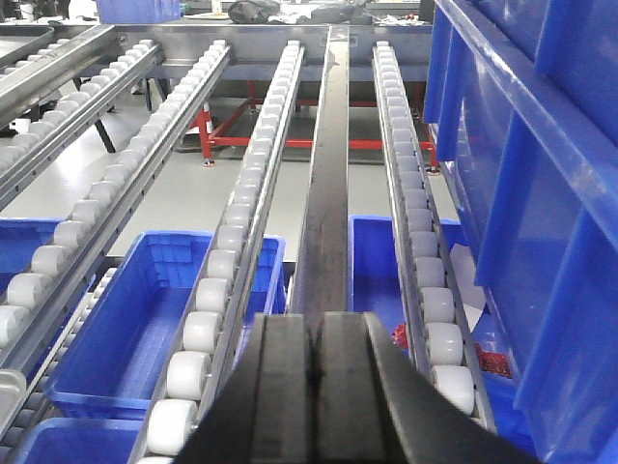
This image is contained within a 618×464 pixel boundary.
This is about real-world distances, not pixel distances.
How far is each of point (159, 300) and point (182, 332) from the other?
0.750 meters

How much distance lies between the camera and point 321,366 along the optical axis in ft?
0.314

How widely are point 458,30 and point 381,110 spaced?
0.293m

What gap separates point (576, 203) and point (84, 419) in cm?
73.5

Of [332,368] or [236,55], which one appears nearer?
[332,368]

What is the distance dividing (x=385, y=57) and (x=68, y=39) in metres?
0.692

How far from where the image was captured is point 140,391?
0.889 metres

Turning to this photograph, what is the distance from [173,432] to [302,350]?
0.755ft

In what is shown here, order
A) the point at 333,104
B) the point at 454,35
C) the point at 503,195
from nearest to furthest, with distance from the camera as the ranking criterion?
1. the point at 503,195
2. the point at 454,35
3. the point at 333,104

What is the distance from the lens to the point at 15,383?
327mm

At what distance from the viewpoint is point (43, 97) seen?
76.8 centimetres

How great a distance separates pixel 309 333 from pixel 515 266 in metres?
0.242

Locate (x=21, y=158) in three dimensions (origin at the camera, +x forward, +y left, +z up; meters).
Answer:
(0.549, 0.327, 0.066)

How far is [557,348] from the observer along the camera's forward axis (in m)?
0.250

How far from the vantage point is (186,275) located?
1068 millimetres

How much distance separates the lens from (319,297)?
12.50 inches

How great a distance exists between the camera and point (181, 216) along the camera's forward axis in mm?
2237

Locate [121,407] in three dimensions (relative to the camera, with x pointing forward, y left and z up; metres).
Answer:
(0.715, 0.278, -0.284)

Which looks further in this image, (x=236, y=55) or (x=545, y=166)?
(x=236, y=55)

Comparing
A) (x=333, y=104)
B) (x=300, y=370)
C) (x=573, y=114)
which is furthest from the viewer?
(x=333, y=104)

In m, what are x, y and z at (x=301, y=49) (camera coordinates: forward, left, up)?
(0.940, 0.013, 0.327)

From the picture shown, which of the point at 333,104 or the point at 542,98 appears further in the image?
the point at 333,104

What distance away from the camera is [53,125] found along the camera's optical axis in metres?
0.636
